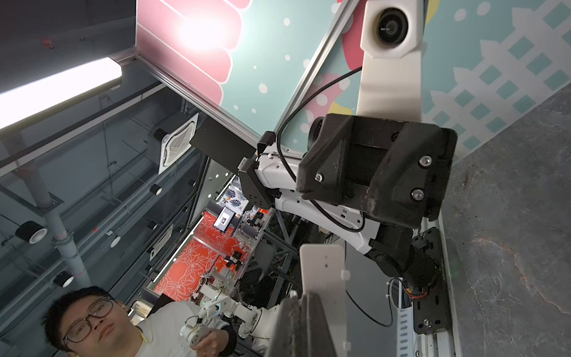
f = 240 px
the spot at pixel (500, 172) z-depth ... 43.8 centimeters.
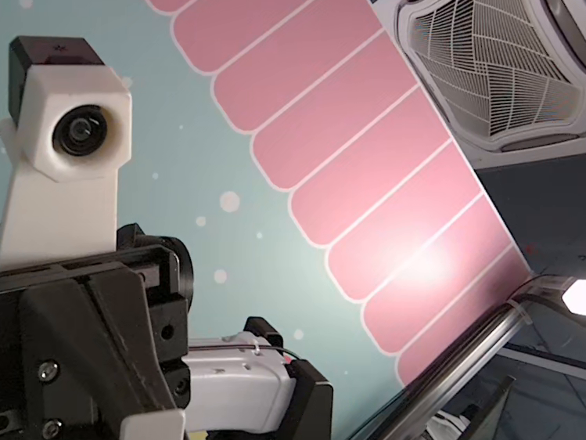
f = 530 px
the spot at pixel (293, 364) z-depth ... 44.9 centimeters.
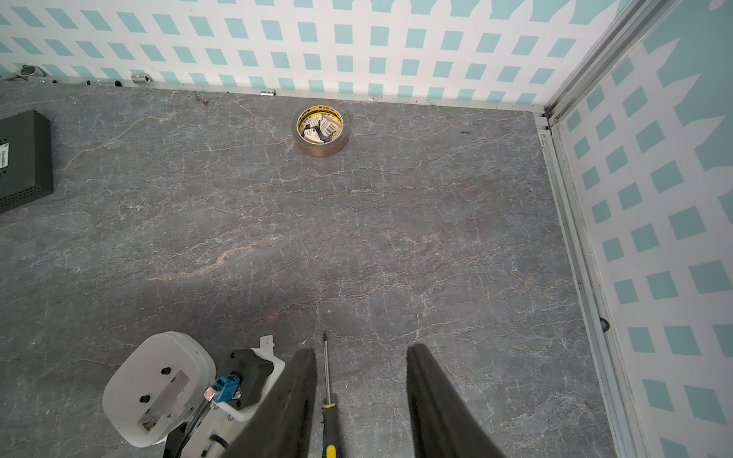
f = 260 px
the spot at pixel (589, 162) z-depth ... 44.8 centimeters.
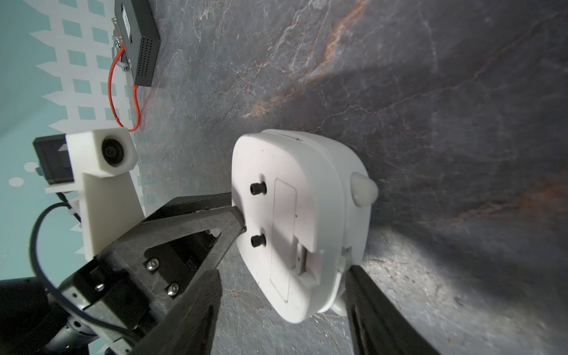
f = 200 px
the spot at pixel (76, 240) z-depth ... 50.4 centimeters.
